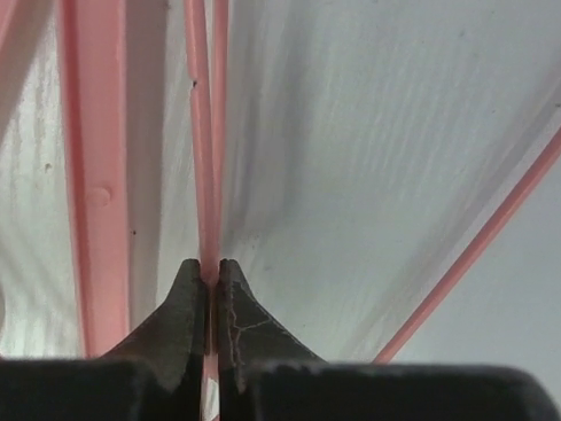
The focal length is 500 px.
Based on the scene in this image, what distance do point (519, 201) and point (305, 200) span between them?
66 millimetres

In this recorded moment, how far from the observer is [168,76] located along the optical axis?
5.16 inches

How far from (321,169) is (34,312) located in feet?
0.351

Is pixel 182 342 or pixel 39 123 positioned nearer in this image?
pixel 182 342

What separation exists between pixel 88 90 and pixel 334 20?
65 mm

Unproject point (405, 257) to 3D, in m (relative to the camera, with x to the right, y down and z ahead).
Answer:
(0.040, 0.015, 0.167)

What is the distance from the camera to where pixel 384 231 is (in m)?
0.162

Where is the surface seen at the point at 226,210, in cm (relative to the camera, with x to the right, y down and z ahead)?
(-1.7, 0.0, 15.2)

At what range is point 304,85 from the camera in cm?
13.8

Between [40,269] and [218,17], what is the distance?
0.096 m

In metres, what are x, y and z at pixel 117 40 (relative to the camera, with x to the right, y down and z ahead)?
(-0.040, -0.041, 0.116)

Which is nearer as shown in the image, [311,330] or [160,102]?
[160,102]

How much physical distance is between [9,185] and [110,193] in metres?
0.035

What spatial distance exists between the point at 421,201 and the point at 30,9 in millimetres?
123

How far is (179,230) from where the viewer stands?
153mm

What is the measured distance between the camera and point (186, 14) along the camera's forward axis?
12.4 centimetres

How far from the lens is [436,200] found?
159 mm

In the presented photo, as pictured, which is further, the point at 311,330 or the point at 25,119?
the point at 311,330

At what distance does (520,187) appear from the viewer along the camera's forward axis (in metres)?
0.160

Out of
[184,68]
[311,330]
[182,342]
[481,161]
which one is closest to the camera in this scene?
[182,342]

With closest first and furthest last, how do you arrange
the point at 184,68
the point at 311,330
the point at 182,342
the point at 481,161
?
the point at 182,342
the point at 184,68
the point at 481,161
the point at 311,330

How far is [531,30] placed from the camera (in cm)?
13.9

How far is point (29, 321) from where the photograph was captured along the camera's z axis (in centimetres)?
16.2
